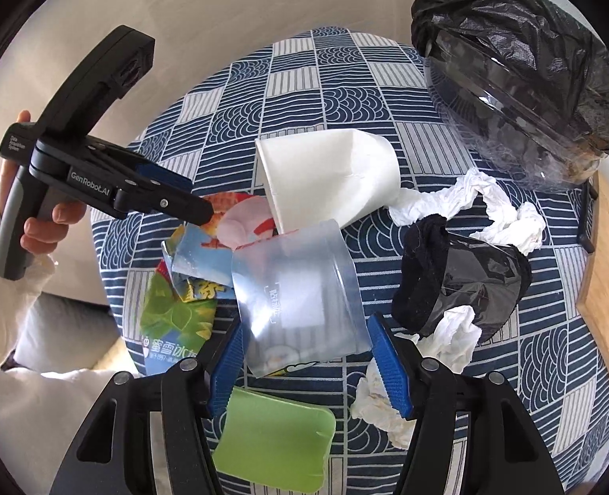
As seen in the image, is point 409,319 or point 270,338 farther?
point 409,319

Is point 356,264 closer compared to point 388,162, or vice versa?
point 388,162

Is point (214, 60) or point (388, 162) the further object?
point (214, 60)

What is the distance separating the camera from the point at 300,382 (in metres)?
0.153

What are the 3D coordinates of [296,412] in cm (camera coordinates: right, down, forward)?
(-0.5, 9.6, 11.9)

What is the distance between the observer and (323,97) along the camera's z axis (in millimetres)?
254

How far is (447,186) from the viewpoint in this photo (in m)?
0.185

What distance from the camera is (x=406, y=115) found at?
0.223 metres

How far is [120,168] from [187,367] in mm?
105

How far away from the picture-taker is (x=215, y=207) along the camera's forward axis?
179 millimetres

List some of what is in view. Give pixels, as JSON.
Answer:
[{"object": "black bag", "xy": [516, 71]}, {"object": "clear plastic cup", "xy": [299, 293]}]

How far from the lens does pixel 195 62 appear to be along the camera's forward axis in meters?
0.423

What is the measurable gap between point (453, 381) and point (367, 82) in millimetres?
326

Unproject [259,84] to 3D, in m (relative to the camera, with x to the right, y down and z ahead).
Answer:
(-0.066, -0.239, 0.294)

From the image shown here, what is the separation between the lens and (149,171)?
0.178 metres

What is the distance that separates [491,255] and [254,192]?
193 mm

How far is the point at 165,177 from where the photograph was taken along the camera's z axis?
0.627ft

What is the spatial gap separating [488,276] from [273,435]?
5.91 inches
